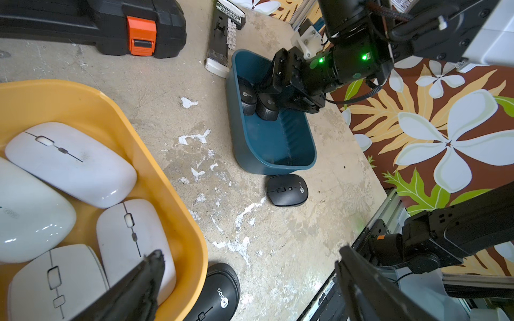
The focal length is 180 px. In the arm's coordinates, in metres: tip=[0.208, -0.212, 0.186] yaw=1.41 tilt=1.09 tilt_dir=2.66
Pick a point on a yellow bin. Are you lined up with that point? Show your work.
Yellow bin: pixel (54, 104)
Spot straight below the gripper: (192, 264)
Error right in the picture ≈ -0.164 m
Error up in the picture ≈ 0.133 m
Picture right, in the arm's axes = (cos(yaw), sin(yaw)) = (cos(1.41), sin(1.41)) = (0.160, 0.987)
Picture up, in the arm's axes = (-sin(yaw), cos(yaw)) = (-0.987, 0.160)
Move = error right × picture right + error up × picture up = -0.164 × (0.160, 0.987) + 0.133 × (-0.987, 0.160) = (-0.158, -0.141) m
New position = tip + move = (0.208, -0.212) + (-0.158, -0.141) = (0.050, -0.353) m
Distance to move = √((-0.158)² + (-0.141)²) = 0.212 m
Lined up (within 0.02 m)? 0.212 ≥ 0.02, so no
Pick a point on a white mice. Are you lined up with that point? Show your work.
White mice: pixel (52, 151)
Spot straight below the gripper: (192, 264)
Error right in the picture ≈ -0.151 m
Error up in the picture ≈ 0.091 m
Picture right, in the arm's axes = (cos(yaw), sin(yaw)) = (cos(1.41), sin(1.41)) = (0.160, 0.987)
Picture up, in the arm's axes = (-sin(yaw), cos(yaw)) = (-0.987, 0.160)
Move = error right × picture right + error up × picture up = -0.151 × (0.160, 0.987) + 0.091 × (-0.987, 0.160) = (-0.114, -0.134) m
New position = tip + move = (0.208, -0.212) + (-0.114, -0.134) = (0.094, -0.346) m
Distance to move = √((-0.114)² + (-0.134)²) = 0.176 m
Lined up (within 0.02 m)? 0.176 ≥ 0.02, so no
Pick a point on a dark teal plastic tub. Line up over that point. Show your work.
Dark teal plastic tub: pixel (273, 146)
Spot straight below the gripper: (192, 264)
Error right in the picture ≈ 0.152 m
Error up in the picture ≈ 0.215 m
Picture right, in the arm's axes = (cos(yaw), sin(yaw)) = (cos(1.41), sin(1.41)) = (0.160, 0.987)
Picture up, in the arm's axes = (-sin(yaw), cos(yaw)) = (-0.987, 0.160)
Move = error right × picture right + error up × picture up = 0.152 × (0.160, 0.987) + 0.215 × (-0.987, 0.160) = (-0.188, 0.184) m
New position = tip + move = (0.208, -0.212) + (-0.188, 0.184) = (0.020, -0.028) m
Distance to move = √((-0.188)² + 0.184²) = 0.263 m
Lined up before the move (within 0.02 m)? 0.263 ≥ 0.02, so no
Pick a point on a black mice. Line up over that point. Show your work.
Black mice: pixel (286, 187)
Spot straight below the gripper: (192, 264)
Error right in the picture ≈ 0.158 m
Error up in the picture ≈ 0.119 m
Picture right, in the arm's axes = (cos(yaw), sin(yaw)) = (cos(1.41), sin(1.41)) = (0.160, 0.987)
Picture up, in the arm's axes = (-sin(yaw), cos(yaw)) = (-0.987, 0.160)
Move = error right × picture right + error up × picture up = 0.158 × (0.160, 0.987) + 0.119 × (-0.987, 0.160) = (-0.092, 0.175) m
New position = tip + move = (0.208, -0.212) + (-0.092, 0.175) = (0.116, -0.037) m
Distance to move = √((-0.092)² + 0.175²) = 0.198 m
Lined up before the move (within 0.02 m)? 0.198 ≥ 0.02, so no
